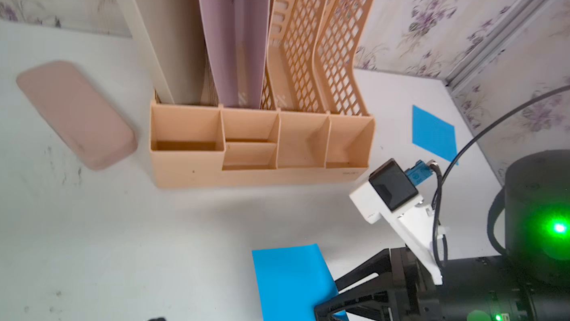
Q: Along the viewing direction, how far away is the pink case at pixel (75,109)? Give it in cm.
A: 35.9
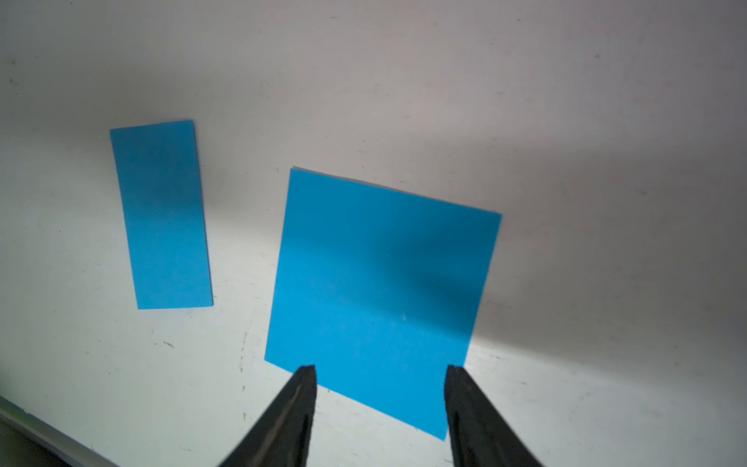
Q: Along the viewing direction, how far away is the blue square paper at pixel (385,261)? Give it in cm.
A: 14.6
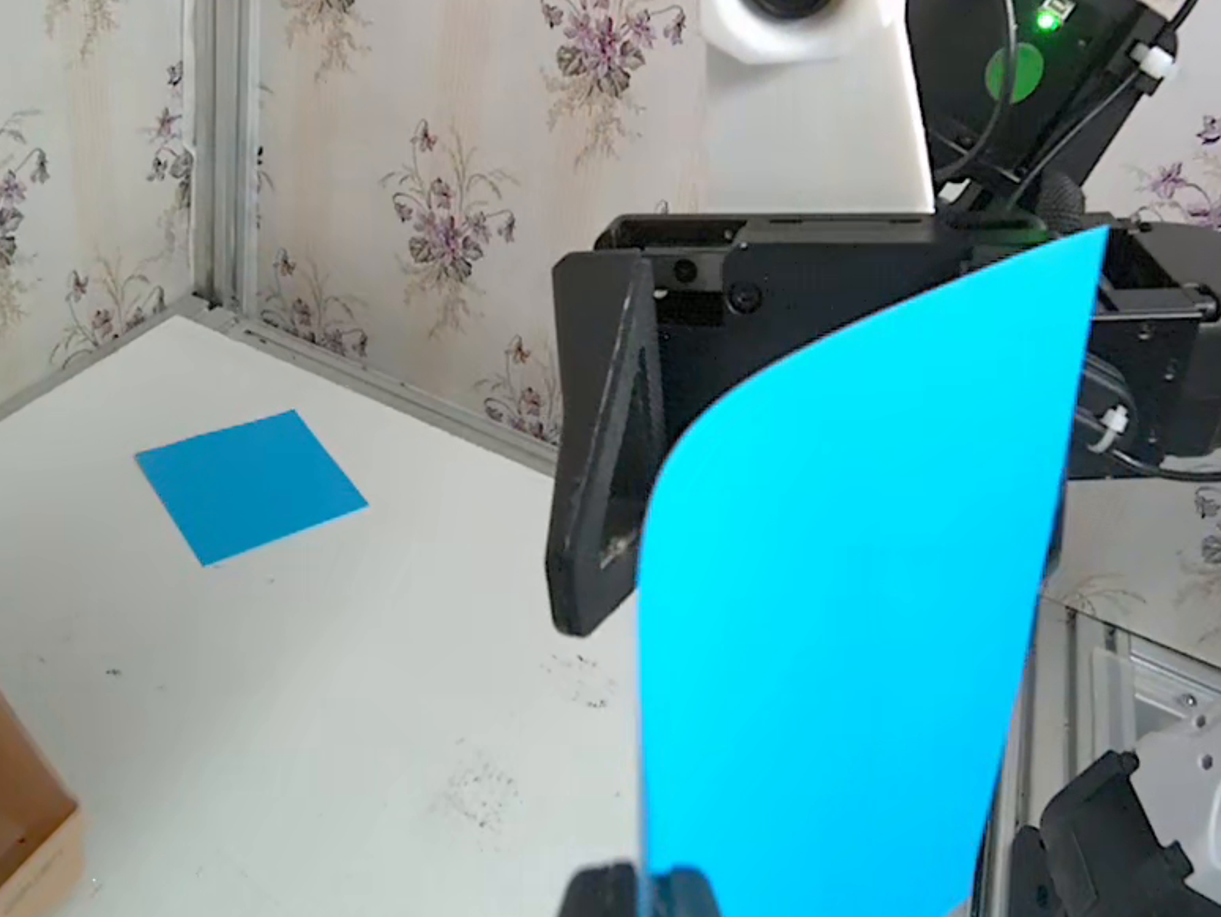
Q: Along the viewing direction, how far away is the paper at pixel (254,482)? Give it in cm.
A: 75.7
